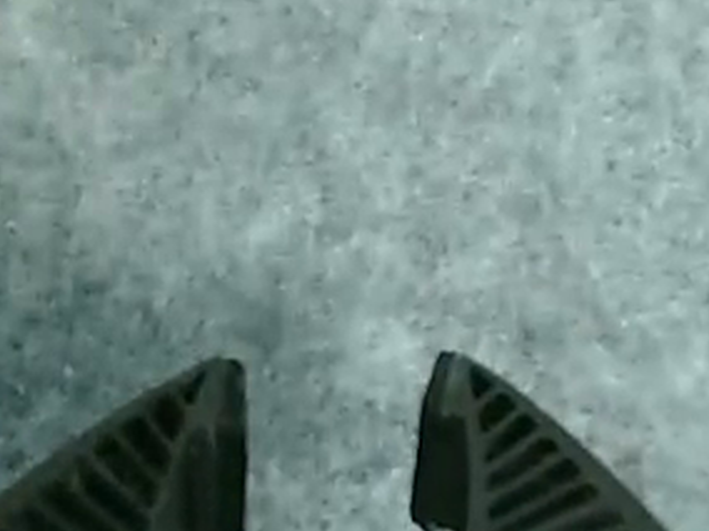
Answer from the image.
**Question:** Compute the depth of point 13,507 in camera coordinates. Round it. Tell me briefly.
**Answer:** About 0.10 m from the camera.

**Question:** what is distance of point 91,163 to the camera
Round it. Tell me briefly.
**Answer:** I'd estimate 0.16 m.

**Question:** Can you tell how far point 156,138 is from the camera? Round it. Tell me briefly.
**Answer:** I'd say 0.16 m.

**Question:** Next, the distance between point 380,78 and point 180,367. Round it. Tell me briefly.
**Answer:** Estimated: 0.05 m.

